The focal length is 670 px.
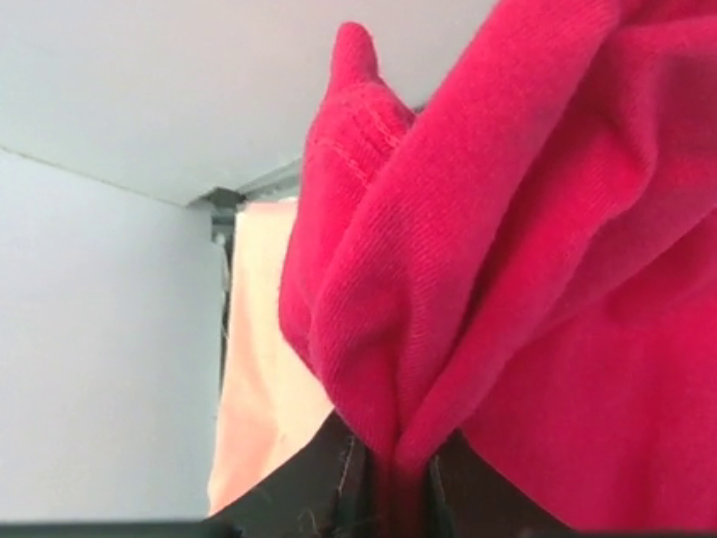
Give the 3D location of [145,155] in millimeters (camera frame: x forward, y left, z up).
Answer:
(439, 135, 71)

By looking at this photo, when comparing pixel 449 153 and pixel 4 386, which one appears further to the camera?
pixel 4 386

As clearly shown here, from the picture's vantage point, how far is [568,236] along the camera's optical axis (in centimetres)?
10.8

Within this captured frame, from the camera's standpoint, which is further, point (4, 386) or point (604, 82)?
point (4, 386)

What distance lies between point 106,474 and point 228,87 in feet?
0.84

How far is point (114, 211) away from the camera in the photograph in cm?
47.6

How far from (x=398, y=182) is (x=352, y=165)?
19 mm

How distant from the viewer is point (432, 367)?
0.334 feet

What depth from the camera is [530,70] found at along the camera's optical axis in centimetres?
9.3

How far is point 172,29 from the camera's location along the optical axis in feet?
1.02

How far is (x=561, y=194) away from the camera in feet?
0.36

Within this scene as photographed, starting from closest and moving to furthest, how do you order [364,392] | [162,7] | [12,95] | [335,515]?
[335,515], [364,392], [162,7], [12,95]

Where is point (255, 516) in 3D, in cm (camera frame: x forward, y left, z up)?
(7.8, 1.2, -2.9)

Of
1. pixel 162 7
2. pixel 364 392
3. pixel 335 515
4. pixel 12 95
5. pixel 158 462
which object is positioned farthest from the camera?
pixel 158 462

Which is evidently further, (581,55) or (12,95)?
(12,95)

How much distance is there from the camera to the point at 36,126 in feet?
1.32

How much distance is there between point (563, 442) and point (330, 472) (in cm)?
7.4

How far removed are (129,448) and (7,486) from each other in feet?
0.26

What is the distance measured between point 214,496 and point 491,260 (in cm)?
29.7

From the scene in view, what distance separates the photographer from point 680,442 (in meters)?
0.15

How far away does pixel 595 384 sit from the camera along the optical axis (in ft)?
0.49

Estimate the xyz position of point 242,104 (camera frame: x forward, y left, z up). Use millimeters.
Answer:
(373, 62, 88)

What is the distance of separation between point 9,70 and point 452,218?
330 mm
